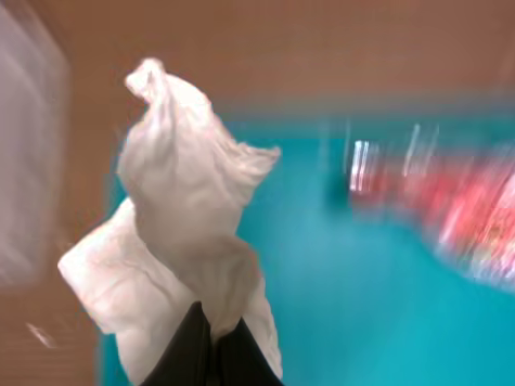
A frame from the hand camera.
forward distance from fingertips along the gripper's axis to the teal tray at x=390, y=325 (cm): 7.9
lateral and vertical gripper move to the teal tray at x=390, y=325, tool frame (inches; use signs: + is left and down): (-4.1, 3.3)
